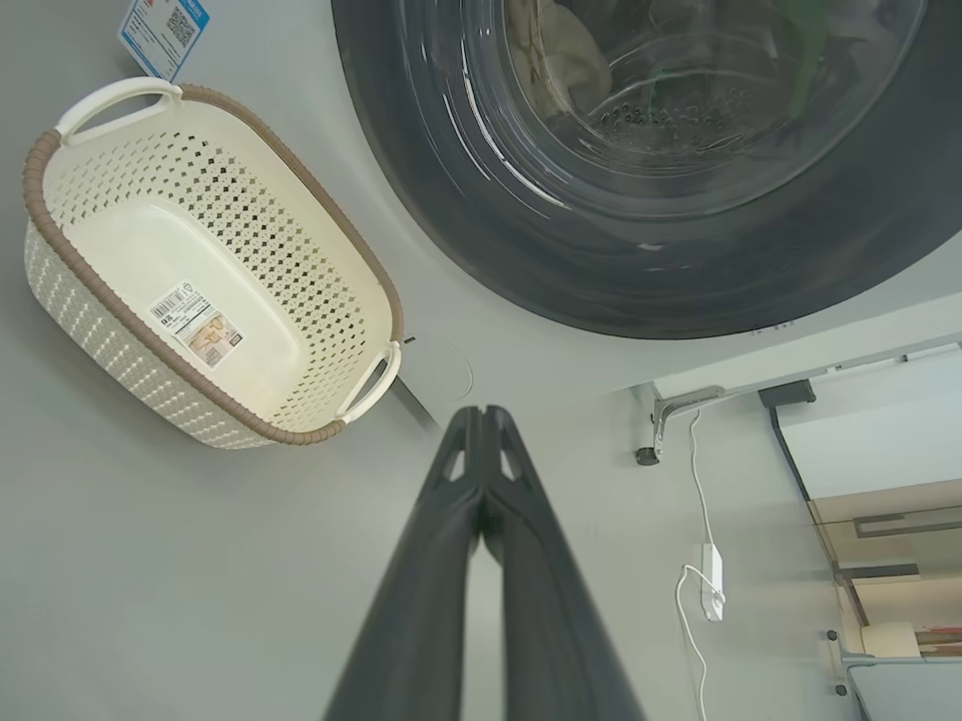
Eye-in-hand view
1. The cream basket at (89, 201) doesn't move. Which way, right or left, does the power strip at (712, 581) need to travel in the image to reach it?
left
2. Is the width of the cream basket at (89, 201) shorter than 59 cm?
yes
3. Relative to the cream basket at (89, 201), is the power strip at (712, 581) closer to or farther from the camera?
farther
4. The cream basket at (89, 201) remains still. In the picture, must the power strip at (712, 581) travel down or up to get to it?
up
